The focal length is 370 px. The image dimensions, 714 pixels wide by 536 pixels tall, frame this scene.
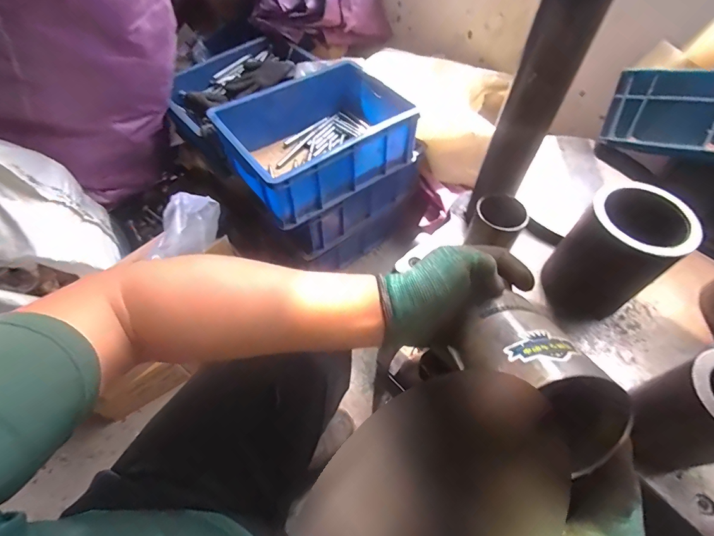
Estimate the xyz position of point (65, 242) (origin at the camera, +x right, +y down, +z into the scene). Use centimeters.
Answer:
(-61.6, -5.4, 78.6)

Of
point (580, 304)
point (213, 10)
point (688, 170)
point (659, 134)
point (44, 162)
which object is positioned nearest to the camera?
point (580, 304)

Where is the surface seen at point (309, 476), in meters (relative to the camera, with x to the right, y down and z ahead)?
(-0.097, 0.425, 0.757)

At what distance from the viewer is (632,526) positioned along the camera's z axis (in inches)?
9.81

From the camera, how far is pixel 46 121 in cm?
81.6

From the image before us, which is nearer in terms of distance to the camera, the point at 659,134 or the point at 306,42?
the point at 659,134

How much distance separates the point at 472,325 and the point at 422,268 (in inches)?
2.58

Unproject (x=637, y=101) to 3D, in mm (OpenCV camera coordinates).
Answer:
(469, -278, 621)

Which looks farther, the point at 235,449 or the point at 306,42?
the point at 306,42

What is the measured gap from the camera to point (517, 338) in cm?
27.9

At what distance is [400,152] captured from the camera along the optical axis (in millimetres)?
874

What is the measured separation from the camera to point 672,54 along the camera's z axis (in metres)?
0.677

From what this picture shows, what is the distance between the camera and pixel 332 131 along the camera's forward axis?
0.975 meters

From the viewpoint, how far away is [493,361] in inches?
11.00

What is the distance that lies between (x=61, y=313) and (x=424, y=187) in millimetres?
903

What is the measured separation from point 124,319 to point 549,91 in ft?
1.644

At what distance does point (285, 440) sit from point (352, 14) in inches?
42.88

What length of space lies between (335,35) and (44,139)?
77.9 centimetres

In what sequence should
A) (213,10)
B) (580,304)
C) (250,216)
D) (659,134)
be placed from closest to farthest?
(580,304), (659,134), (250,216), (213,10)

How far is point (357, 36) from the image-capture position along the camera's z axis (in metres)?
1.081

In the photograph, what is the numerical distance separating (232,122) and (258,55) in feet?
1.153

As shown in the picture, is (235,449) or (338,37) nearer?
(235,449)

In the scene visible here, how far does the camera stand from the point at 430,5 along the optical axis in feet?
3.585
